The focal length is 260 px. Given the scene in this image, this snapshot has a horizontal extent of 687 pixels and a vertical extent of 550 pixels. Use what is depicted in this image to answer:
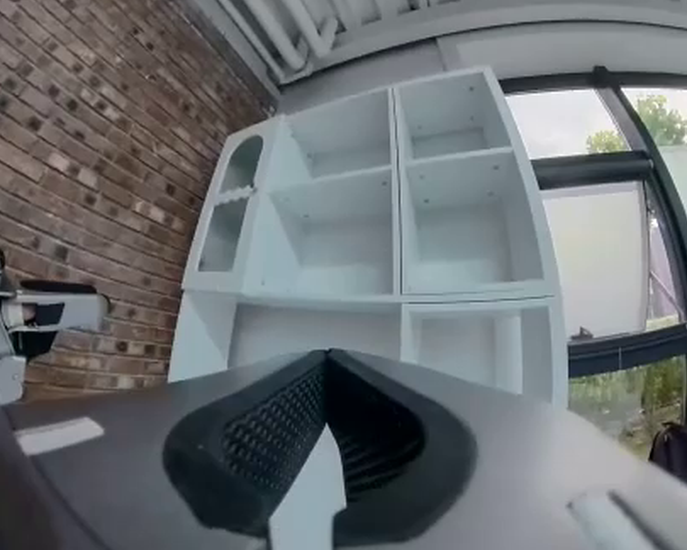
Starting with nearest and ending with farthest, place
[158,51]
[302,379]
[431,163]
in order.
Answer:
1. [302,379]
2. [431,163]
3. [158,51]

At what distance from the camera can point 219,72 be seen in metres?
0.932

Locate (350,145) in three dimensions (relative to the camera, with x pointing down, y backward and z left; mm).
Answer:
(-501, -908, -30)

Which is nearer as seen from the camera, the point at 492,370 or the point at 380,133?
the point at 492,370

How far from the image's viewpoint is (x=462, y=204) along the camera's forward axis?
0.719 meters

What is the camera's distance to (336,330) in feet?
2.838

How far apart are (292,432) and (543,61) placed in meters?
1.912

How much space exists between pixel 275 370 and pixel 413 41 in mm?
1700

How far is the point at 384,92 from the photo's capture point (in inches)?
25.87

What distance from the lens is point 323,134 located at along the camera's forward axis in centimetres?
86.2

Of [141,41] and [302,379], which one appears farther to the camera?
[141,41]

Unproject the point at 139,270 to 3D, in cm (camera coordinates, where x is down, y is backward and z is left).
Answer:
(1.1, -73.0, 68.5)

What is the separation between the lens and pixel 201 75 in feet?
2.754

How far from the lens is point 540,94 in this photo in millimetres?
1085

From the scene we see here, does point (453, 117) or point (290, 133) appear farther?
point (290, 133)

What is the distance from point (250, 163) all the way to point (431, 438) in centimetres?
92.6

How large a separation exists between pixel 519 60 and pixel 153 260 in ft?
6.733

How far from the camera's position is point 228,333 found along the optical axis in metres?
0.946

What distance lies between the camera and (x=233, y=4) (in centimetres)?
75.1

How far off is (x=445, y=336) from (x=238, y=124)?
1.309 meters

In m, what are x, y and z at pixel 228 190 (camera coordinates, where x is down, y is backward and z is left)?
(-0.283, -0.807, 0.404)

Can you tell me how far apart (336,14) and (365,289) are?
1.611 metres

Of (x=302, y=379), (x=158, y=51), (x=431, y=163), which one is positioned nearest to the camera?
(x=302, y=379)
